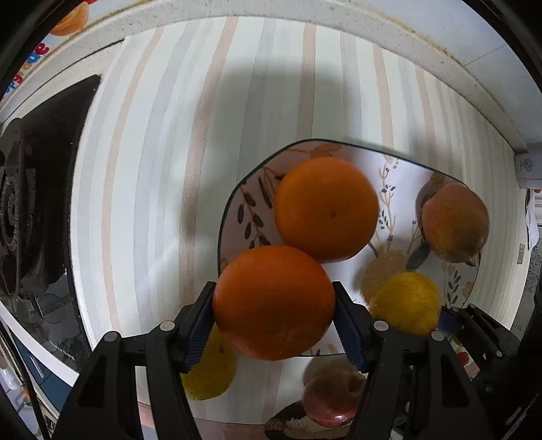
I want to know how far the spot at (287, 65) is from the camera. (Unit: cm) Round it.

~14 centimetres.

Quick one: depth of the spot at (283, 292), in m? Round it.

~0.09 metres.

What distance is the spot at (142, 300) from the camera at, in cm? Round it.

~15 centimetres.

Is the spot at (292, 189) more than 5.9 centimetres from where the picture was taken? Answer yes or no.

Yes.

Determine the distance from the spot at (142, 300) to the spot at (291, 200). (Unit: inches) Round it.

~6 inches.

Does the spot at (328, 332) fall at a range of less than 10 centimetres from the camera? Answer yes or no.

No.

